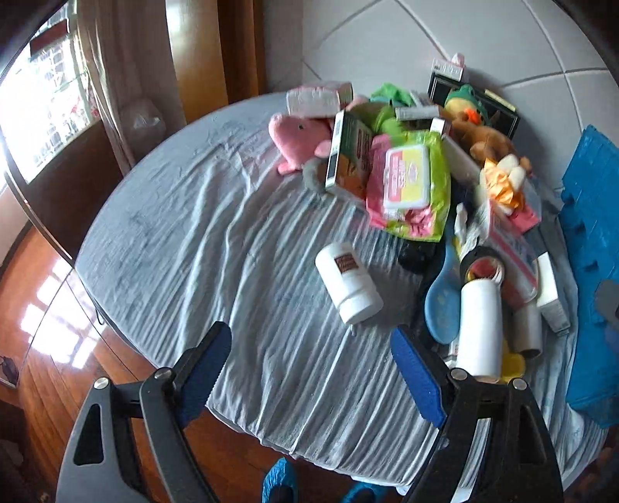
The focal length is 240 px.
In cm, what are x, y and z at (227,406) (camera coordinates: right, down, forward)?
(-7.5, 13.5, 18.1)

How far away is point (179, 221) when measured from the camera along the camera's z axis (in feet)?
1.027

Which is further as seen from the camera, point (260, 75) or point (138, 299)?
point (260, 75)

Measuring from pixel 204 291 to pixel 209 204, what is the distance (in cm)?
14.9

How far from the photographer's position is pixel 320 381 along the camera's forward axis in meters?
0.199

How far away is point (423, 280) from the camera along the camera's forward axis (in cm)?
25.0

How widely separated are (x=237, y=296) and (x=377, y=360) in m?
0.158

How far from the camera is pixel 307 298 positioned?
24.9 centimetres

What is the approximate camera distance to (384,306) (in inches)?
9.61

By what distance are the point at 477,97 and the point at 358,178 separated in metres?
0.493

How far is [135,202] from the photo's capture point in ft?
1.125

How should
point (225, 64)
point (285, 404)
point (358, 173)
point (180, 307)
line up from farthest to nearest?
point (225, 64) → point (358, 173) → point (180, 307) → point (285, 404)

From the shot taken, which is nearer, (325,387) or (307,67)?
(325,387)

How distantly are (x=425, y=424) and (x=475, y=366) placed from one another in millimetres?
78

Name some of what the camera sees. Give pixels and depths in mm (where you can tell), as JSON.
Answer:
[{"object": "blue brush", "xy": [441, 306], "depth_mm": 196}, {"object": "blue container", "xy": [592, 271]}, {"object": "white tiled wall", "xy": [387, 39]}, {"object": "white bottle", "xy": [348, 288], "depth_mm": 214}, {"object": "grey cloth", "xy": [217, 248], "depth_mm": 283}, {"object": "bright window", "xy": [47, 108]}]

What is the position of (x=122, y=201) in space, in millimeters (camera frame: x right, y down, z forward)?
(-362, -113, 348)

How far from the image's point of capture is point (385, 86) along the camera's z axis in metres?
0.431

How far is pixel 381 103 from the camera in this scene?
0.354 metres
